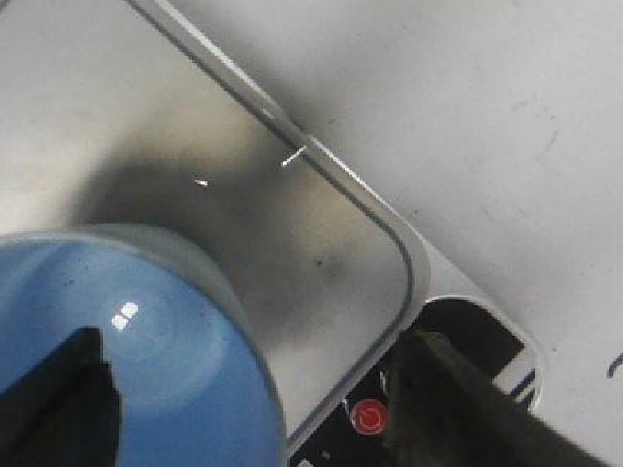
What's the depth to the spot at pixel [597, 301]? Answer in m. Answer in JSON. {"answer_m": 0.241}
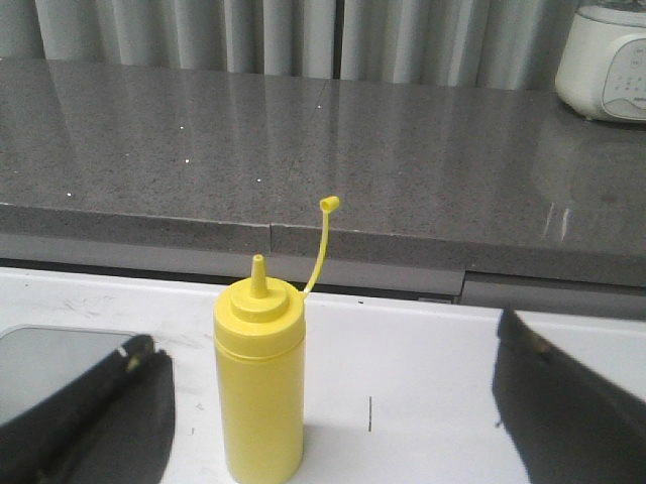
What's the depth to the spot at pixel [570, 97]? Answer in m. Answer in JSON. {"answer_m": 0.890}
